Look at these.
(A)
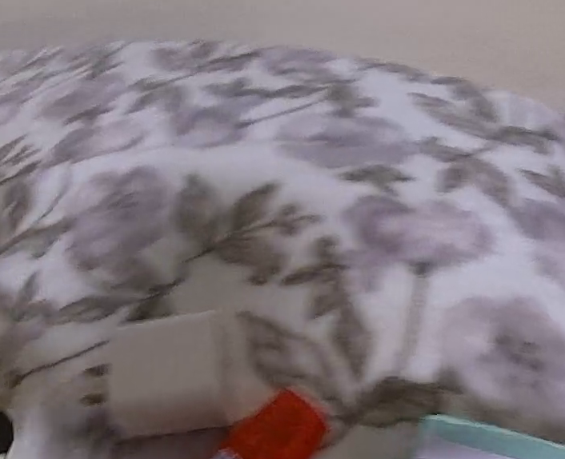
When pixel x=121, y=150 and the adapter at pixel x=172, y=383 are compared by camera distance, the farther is pixel x=121, y=150.
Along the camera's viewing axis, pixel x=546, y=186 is 25.2 centimetres out.
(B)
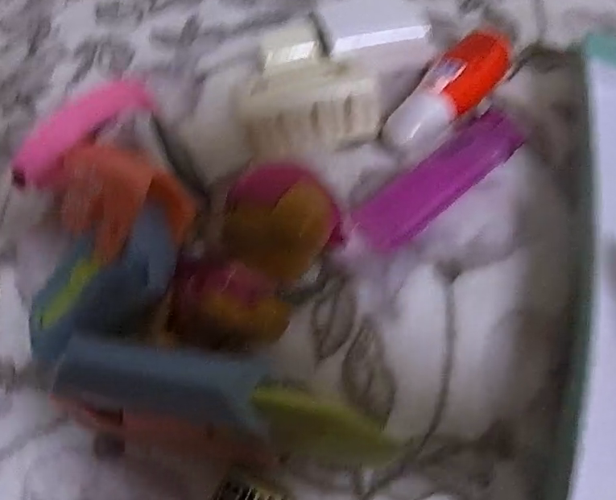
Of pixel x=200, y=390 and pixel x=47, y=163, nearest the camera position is pixel x=200, y=390.
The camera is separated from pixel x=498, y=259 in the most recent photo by 16.4 centimetres.
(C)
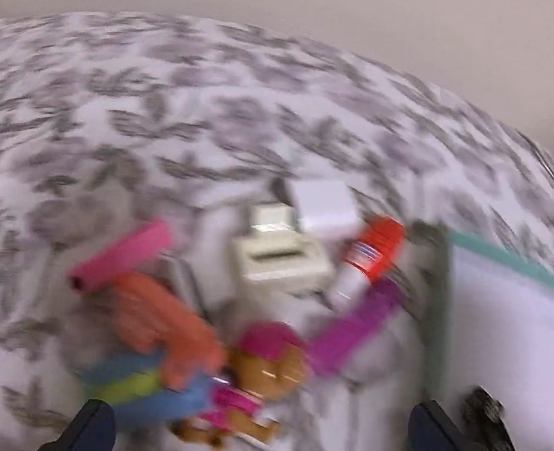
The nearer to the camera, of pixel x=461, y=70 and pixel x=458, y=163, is pixel x=458, y=163.
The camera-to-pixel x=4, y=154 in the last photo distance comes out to 26.5 centimetres.
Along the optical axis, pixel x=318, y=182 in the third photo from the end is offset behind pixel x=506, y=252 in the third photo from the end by 3.7 centimetres.
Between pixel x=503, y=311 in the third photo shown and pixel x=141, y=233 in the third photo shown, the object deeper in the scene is pixel x=503, y=311 in the third photo shown.
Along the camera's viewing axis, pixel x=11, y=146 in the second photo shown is 24.2 centimetres out.
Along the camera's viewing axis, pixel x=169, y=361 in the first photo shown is 16.6 centimetres out.
